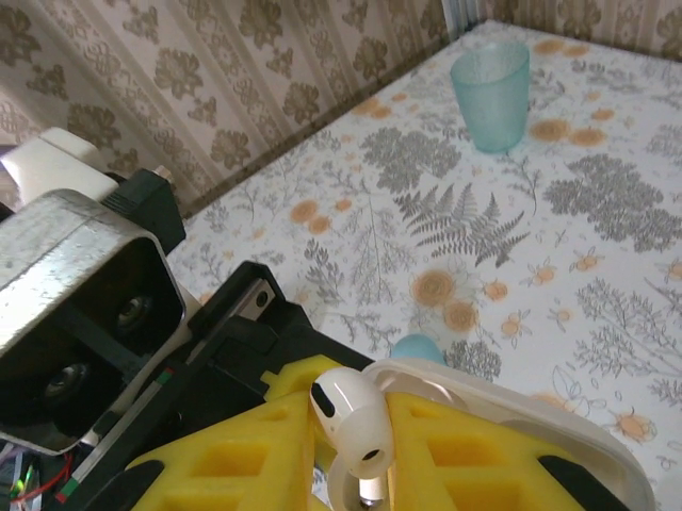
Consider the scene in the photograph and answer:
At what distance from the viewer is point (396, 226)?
46.4 cm

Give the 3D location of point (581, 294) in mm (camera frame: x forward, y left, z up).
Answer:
(340, -195, -32)

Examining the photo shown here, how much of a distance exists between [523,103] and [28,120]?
0.610 metres

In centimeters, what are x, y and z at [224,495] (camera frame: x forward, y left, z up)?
(5.8, 1.7, -3.4)

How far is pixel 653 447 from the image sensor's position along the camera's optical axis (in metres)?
0.262

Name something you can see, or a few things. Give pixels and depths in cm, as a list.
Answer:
- small glossy white earbud (343, 402): 7.9 cm

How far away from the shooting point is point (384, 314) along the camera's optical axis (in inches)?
15.67

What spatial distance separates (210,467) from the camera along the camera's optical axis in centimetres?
6.7

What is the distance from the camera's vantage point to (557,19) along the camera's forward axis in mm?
586

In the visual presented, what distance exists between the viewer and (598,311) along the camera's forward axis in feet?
1.070

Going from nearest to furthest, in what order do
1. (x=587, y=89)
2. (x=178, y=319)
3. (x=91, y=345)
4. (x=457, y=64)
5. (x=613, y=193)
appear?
(x=91, y=345)
(x=178, y=319)
(x=613, y=193)
(x=457, y=64)
(x=587, y=89)

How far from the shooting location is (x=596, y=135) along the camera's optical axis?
0.439 m

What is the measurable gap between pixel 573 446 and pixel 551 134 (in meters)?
0.463

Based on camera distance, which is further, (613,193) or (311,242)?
(311,242)

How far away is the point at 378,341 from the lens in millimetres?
382

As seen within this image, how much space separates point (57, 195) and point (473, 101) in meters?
0.418

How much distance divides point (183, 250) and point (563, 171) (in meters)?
0.486

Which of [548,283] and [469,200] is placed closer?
[548,283]
